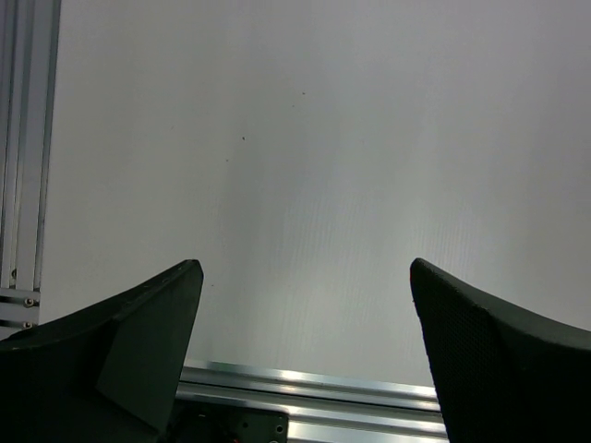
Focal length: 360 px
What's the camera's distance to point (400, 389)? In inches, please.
16.5

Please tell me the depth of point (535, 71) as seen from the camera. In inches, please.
15.5

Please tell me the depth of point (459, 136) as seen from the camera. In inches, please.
15.7

